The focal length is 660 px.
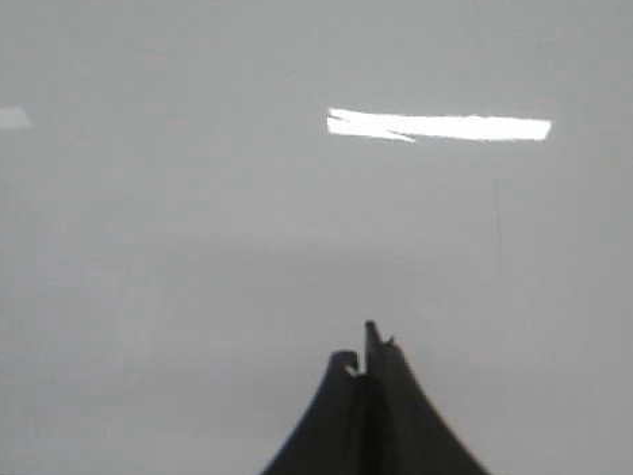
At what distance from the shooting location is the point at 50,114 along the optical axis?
1.189 ft

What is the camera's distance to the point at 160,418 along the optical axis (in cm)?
35.8

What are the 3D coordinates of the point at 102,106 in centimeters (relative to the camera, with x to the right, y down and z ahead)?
(-11.3, -7.0, 36.0)

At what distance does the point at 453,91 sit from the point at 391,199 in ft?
0.21

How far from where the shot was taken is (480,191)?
338mm

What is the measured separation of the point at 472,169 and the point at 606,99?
7.7 cm

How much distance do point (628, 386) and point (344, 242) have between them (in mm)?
161

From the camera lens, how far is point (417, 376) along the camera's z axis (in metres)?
0.34

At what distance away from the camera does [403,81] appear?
1.124 ft

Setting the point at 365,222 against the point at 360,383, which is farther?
the point at 365,222

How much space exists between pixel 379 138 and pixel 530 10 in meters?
0.10

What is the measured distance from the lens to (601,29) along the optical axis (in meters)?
0.33

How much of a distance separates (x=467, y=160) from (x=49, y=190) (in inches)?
8.67

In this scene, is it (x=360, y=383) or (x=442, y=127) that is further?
(x=442, y=127)

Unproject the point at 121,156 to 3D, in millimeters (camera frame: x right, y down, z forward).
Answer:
(-103, -43, 358)

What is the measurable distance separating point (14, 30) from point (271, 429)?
250mm

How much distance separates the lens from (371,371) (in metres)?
0.10

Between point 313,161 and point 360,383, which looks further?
point 313,161

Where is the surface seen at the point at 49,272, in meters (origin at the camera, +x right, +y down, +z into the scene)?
(-0.140, 0.018, 0.363)

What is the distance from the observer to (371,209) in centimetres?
34.4

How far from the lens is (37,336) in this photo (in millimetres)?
365
